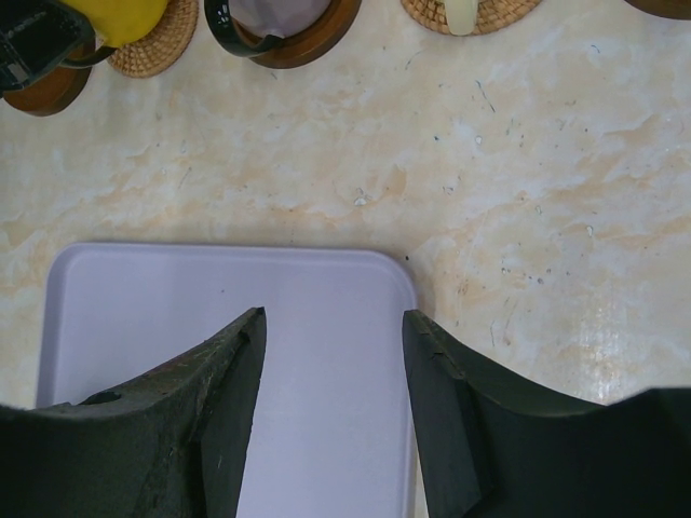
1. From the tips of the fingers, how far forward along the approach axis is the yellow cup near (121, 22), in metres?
0.240 m
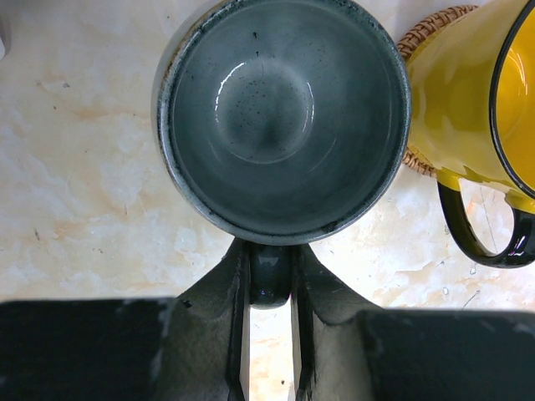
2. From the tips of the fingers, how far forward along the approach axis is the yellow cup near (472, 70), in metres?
0.031 m
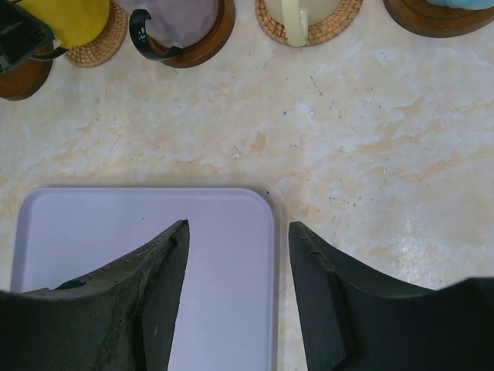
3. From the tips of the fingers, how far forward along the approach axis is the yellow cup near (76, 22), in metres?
0.244 m
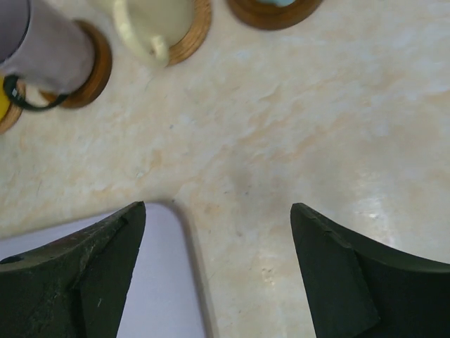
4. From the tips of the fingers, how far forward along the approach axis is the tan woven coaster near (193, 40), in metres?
0.215 m
